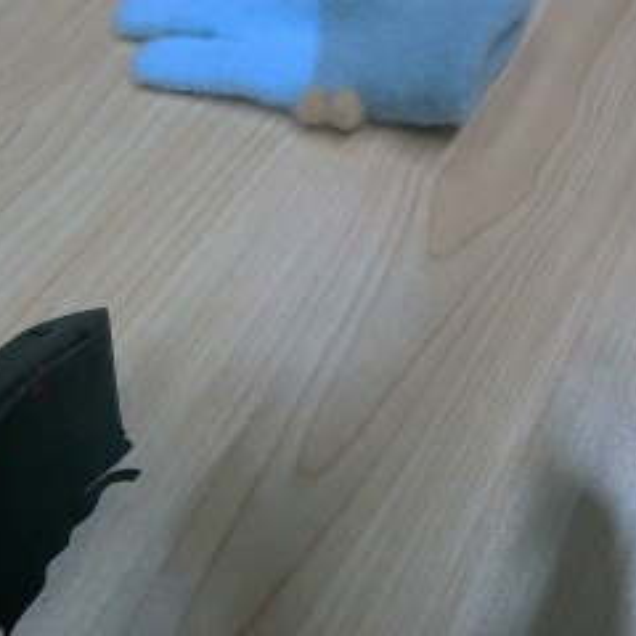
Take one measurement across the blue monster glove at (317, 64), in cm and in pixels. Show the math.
Real size ≈ 10.8 cm
Endpoints: (136, 64), (502, 64)
Size in the image = 502 - 136 = 366 px
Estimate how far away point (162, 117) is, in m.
0.168
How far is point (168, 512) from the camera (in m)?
0.110
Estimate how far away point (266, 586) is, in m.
0.102
